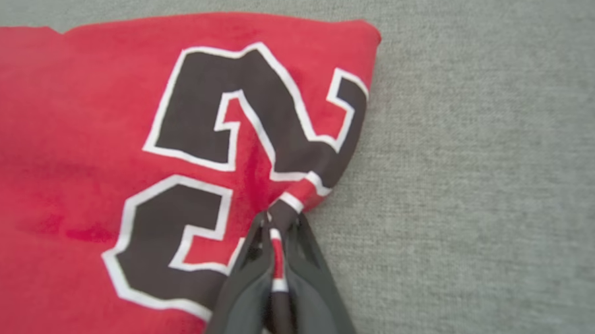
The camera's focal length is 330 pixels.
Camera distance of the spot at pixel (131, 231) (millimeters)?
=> roughly 89mm
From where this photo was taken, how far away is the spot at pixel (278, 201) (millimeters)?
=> roughly 89mm
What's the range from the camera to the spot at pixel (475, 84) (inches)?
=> roughly 4.8in
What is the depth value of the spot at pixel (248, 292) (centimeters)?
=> roughly 6.9cm
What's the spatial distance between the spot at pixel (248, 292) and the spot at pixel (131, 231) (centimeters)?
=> roughly 4.3cm
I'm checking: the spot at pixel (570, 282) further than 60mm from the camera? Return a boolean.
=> true
